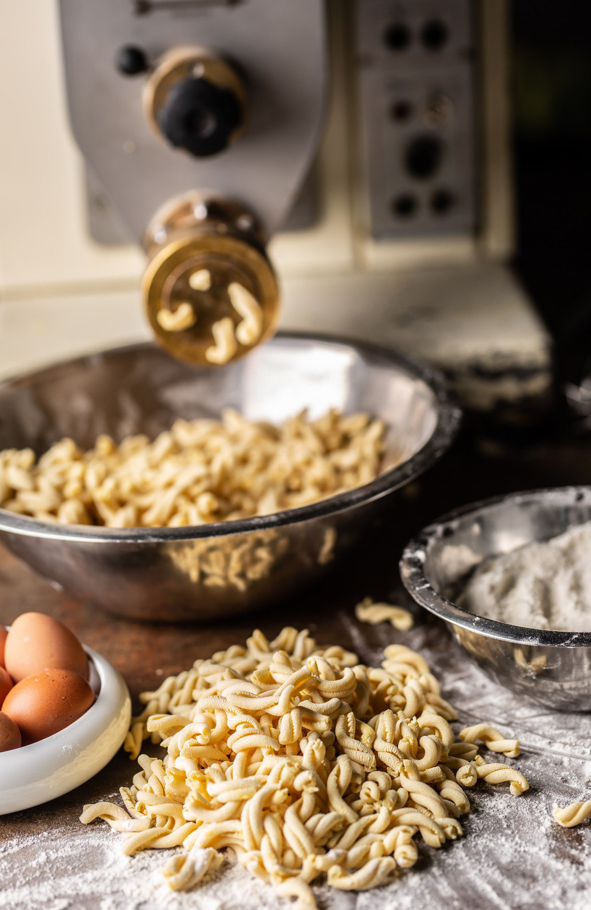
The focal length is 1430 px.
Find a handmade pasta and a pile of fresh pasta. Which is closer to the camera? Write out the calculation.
Handmade pasta: pixel (384, 614), depth ~ 109.0 cm
Pile of fresh pasta: pixel (302, 766), depth ~ 88.9 cm
Compare the depths: 88.9 < 109.0
Answer: pile of fresh pasta
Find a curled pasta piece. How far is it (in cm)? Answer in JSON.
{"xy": [363, 875], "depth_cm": 85.0}
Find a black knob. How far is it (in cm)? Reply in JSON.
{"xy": [199, 116], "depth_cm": 107.5}
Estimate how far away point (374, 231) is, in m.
1.43
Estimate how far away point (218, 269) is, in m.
1.12
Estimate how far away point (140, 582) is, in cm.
103.4
